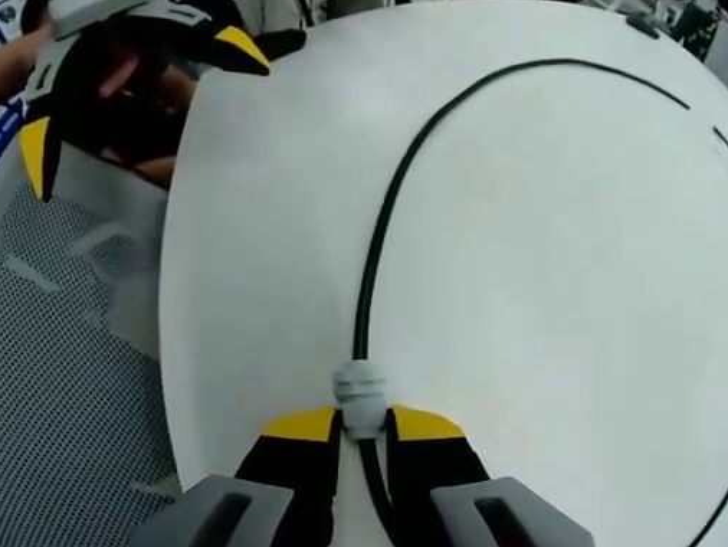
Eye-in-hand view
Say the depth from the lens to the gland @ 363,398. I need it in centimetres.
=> 11.3 cm from the camera.
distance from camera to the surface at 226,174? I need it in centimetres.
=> Close to 21.7 cm.
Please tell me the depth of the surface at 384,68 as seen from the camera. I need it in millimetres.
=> About 250 mm from the camera.
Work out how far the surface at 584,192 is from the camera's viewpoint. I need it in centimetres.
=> 15.4 cm, roughly.
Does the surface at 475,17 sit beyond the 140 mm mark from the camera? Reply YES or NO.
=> YES
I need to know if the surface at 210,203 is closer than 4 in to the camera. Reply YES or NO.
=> NO
